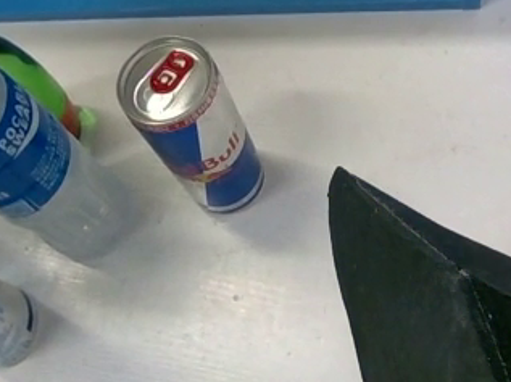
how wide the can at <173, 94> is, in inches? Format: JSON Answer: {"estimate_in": 1.9}
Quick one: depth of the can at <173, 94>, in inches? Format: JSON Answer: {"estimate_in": 12.3}
